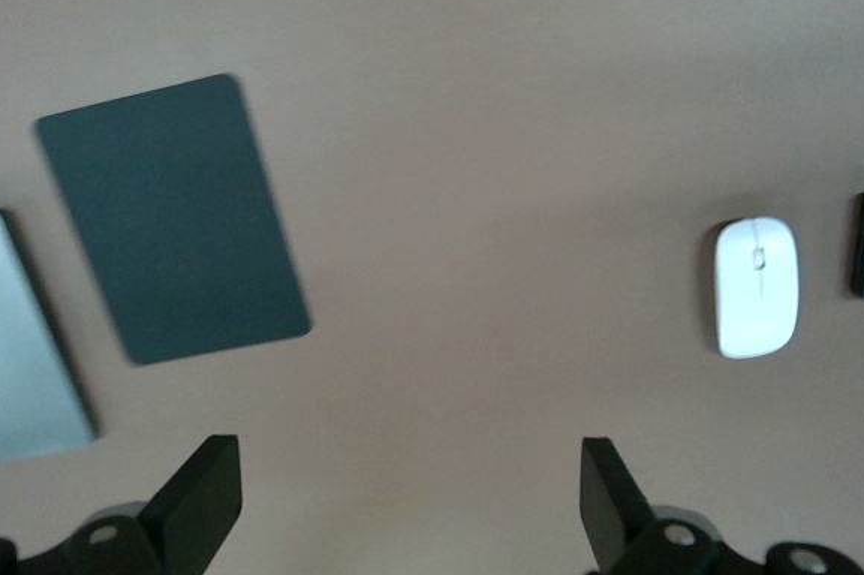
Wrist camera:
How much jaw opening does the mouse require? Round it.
Approximately 6 cm
